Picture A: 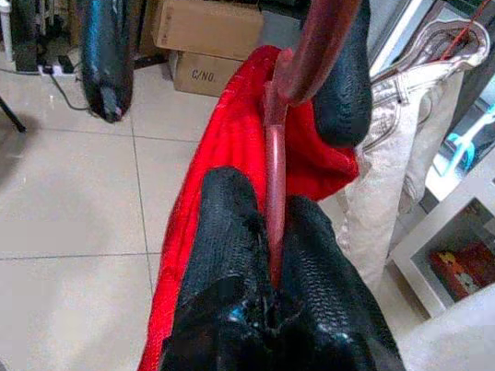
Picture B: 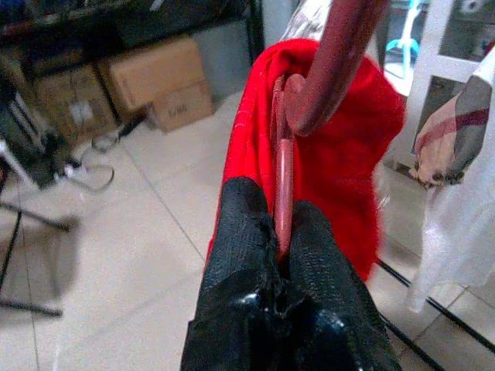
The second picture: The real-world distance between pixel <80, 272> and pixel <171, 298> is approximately 37 cm.
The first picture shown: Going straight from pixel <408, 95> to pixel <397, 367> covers 58 cm.
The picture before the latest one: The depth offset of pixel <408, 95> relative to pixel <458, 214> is -46 cm.
